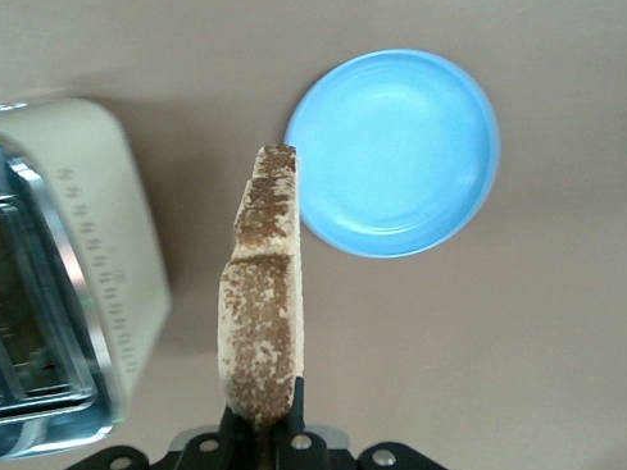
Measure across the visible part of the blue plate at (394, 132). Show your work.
Physical size ≈ 20.0 cm
Opposite edges: (373, 53), (417, 251)
Apparent size = sqrt((417 - 373)^2 + (251 - 53)^2) = 203 px
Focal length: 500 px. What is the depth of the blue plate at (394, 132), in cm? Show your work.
Depth = focal length * physical size / apparent size = 500 * 20.0 / 203 = 49.3 cm
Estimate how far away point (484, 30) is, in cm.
45.3
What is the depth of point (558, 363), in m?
0.577
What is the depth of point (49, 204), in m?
0.310
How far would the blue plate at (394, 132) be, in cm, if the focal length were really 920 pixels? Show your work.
Depth = focal length * physical size / apparent size = 920 * 20.0 / 203 = 90.6 cm
